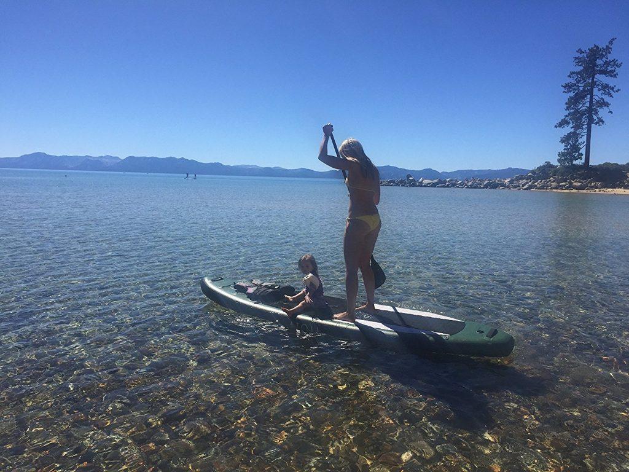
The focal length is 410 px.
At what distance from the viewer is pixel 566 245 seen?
18.3 m

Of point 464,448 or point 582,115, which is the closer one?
point 464,448

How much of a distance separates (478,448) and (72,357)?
6.03 metres

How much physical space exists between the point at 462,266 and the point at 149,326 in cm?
1013

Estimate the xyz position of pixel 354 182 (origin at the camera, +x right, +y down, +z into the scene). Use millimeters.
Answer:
(683, -912, 6969)

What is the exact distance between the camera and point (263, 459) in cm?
442

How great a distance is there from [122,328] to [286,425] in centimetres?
431

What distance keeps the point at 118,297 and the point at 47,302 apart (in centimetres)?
140

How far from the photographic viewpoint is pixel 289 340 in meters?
7.54

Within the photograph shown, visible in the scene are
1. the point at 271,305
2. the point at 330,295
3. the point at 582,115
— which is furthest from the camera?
the point at 582,115

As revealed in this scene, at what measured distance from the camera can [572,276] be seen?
12.6 metres

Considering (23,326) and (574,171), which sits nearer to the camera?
(23,326)

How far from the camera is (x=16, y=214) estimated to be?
24.8m

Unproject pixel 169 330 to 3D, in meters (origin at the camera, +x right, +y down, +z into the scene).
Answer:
(-2.75, 1.79, 7.78)

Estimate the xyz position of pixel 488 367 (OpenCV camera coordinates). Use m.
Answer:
(2.75, 2.08, 6.49)

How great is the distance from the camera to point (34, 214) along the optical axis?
82.4ft

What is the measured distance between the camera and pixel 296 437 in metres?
4.80

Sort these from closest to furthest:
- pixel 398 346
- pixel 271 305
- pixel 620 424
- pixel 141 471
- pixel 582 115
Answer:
pixel 141 471 → pixel 620 424 → pixel 398 346 → pixel 271 305 → pixel 582 115

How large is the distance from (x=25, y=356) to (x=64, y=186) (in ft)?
251

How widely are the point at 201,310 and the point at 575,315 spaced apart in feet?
27.0

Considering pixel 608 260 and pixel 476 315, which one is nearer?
pixel 476 315

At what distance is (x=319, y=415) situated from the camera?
523cm

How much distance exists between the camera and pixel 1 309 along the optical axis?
855cm
